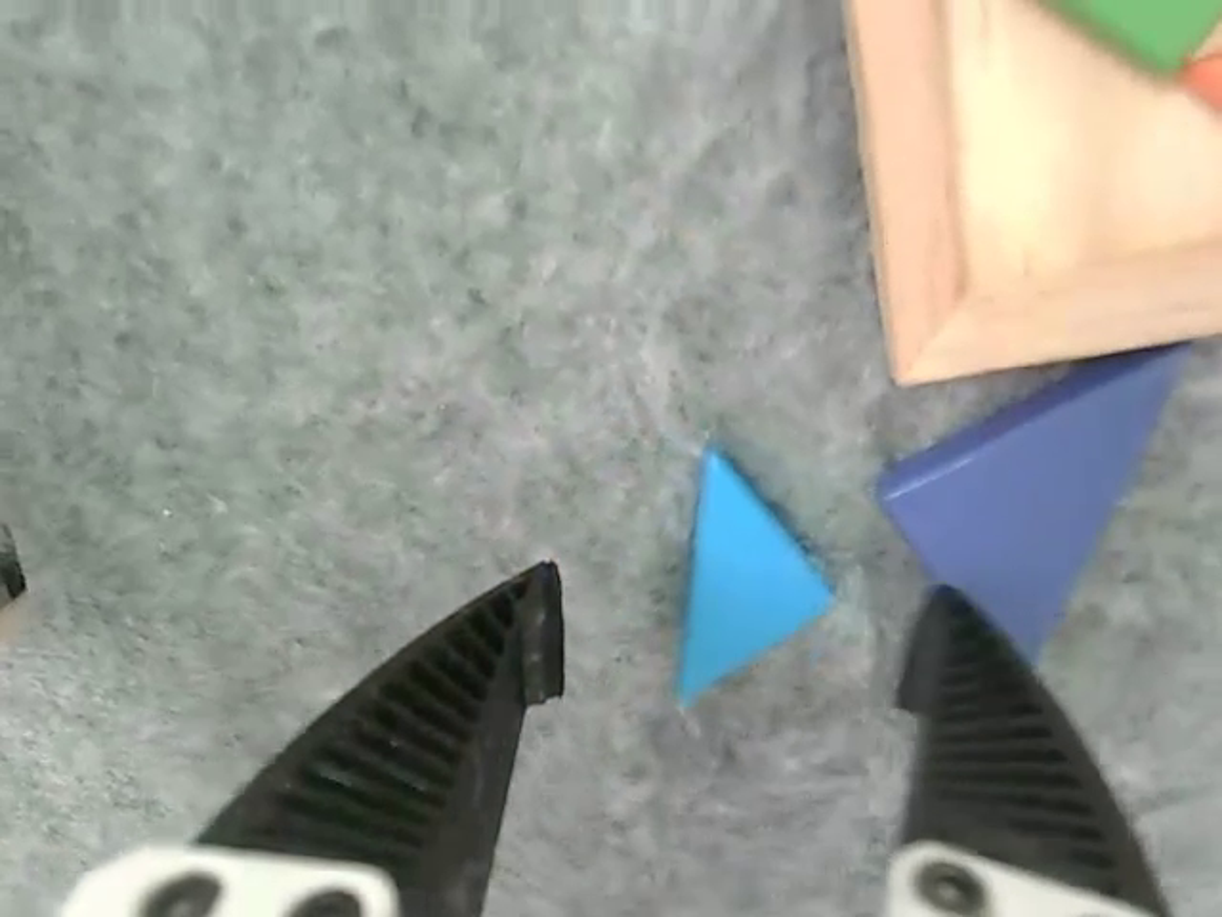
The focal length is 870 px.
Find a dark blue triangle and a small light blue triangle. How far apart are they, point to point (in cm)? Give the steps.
Dark blue triangle: pixel (1032, 490), depth ~ 13.9 cm
Small light blue triangle: pixel (745, 575), depth ~ 14.8 cm
Gap across the image ~ 4.6 cm
Depth gap = 14.8 - 13.9 = 0.9 cm
Distance = sqrt(gap across the image**2 + depth gap**2) = sqrt(4.6**2 + 0.9**2) = 4.7 cm
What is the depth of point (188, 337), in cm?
14.5
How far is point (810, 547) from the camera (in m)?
0.155
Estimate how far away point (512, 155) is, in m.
0.128
